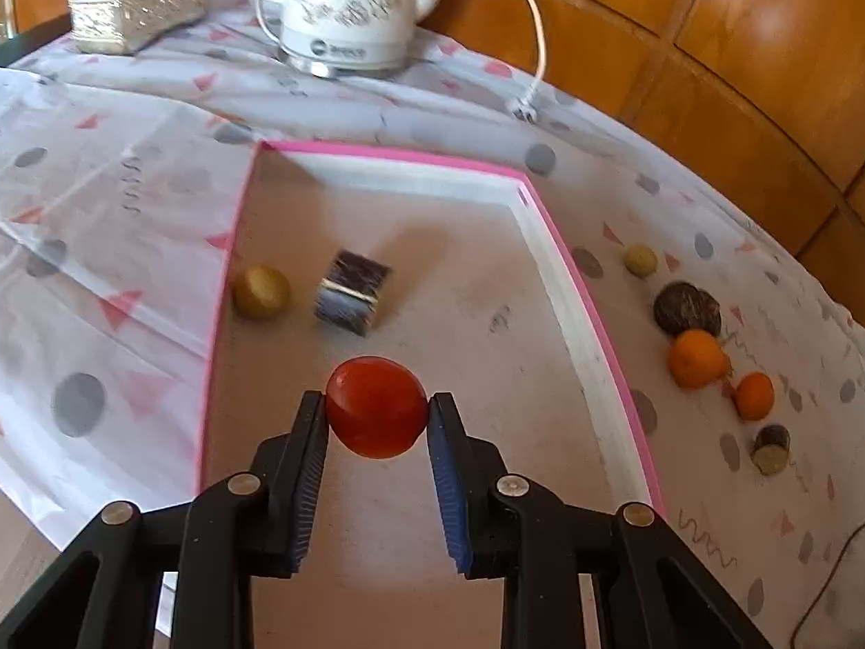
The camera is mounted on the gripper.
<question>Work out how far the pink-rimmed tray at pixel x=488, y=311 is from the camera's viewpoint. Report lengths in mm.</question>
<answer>230 millimetres</answer>
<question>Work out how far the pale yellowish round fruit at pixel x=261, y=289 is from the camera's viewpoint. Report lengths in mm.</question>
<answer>183 millimetres</answer>
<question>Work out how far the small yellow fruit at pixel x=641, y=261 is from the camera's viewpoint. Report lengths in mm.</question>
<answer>286 millimetres</answer>
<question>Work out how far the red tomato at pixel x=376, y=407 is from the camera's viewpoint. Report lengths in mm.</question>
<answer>103 millimetres</answer>
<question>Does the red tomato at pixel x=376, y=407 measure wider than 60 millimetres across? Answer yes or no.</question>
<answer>no</answer>
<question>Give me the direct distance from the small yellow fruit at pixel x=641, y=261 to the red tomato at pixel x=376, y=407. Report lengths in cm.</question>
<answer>28.2 centimetres</answer>
